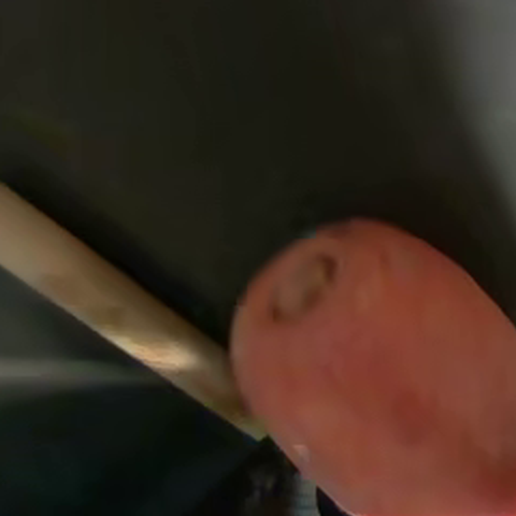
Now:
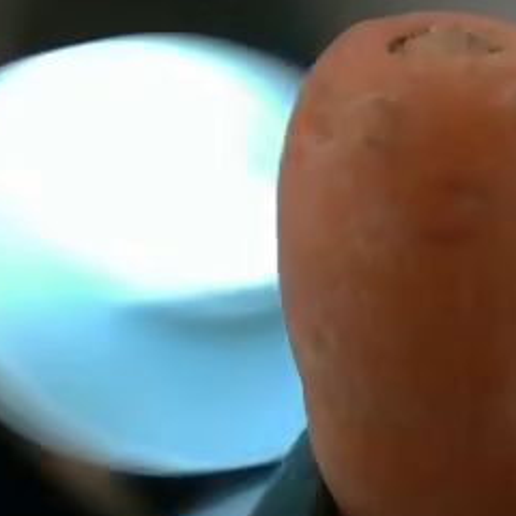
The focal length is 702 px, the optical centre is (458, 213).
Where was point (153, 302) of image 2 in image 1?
out of view
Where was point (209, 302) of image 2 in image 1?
out of view
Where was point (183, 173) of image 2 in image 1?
out of view
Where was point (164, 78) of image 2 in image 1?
out of view
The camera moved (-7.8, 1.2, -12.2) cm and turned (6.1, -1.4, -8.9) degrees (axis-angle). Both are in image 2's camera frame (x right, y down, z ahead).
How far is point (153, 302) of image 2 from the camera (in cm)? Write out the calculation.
Match in image 1: out of view, so can't triangulate
Depth: about 22.5 cm
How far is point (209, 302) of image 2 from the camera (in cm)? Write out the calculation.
Match in image 1: out of view, so can't triangulate
Depth: about 22.7 cm
